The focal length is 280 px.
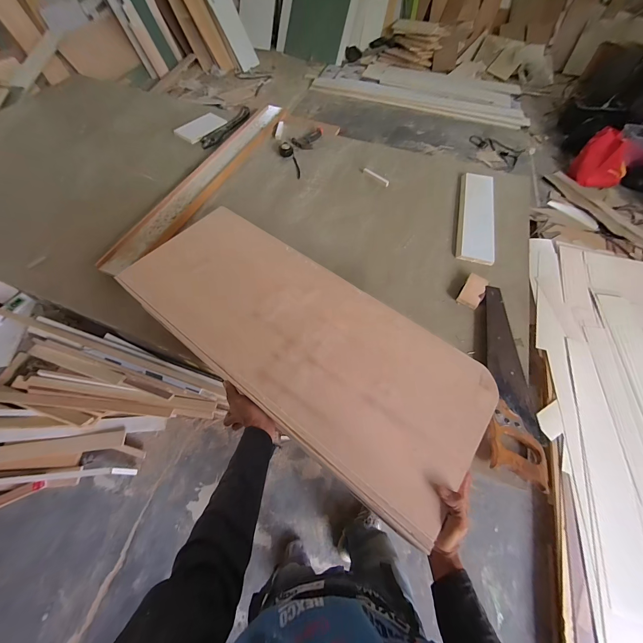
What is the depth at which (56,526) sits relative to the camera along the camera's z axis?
1169mm

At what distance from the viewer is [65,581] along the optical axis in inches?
43.09

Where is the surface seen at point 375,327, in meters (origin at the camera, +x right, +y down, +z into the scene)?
(0.120, 0.012, 0.616)

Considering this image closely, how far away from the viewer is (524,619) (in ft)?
3.400

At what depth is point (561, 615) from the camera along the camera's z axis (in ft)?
3.366

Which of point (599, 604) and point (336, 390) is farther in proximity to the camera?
point (599, 604)

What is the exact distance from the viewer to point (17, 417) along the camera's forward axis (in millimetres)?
1301

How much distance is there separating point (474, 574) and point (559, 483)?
543 mm

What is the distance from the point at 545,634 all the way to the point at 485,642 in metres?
1.142

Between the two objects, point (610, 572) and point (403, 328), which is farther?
point (610, 572)

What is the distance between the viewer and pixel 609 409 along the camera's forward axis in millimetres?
1374

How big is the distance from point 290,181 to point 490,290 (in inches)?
32.95

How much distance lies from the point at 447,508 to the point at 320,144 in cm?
136.3

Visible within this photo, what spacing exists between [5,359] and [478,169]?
2544mm

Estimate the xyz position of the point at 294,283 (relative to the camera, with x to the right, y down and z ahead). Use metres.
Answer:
(-0.065, -0.092, 0.666)

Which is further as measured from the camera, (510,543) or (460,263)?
(510,543)

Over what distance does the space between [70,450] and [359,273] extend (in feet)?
4.998

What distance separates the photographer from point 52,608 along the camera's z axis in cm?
105.5

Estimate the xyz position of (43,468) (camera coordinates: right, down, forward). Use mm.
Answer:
(-1248, 660, 1242)

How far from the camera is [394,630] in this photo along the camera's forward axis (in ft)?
1.277

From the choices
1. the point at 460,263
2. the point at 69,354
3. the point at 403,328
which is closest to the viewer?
the point at 403,328

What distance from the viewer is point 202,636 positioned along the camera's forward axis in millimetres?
275

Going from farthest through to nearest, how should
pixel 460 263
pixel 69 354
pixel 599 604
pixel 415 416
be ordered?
pixel 69 354 > pixel 599 604 > pixel 460 263 > pixel 415 416
